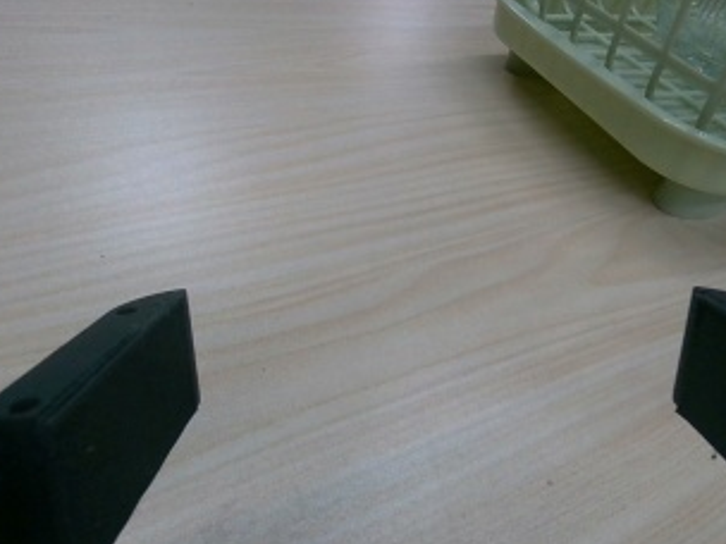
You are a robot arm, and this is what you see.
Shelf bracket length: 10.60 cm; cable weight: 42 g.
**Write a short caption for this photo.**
A robot gripper's open jaws hover over a wood-grain surface with a pale plastic rack at the edge.

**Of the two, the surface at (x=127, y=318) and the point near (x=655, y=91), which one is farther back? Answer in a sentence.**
My answer is the point near (x=655, y=91).

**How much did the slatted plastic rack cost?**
The photo can't show its price.

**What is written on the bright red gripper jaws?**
The jaws are black, not red, and no writing is visible.

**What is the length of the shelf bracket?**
10.60 cm

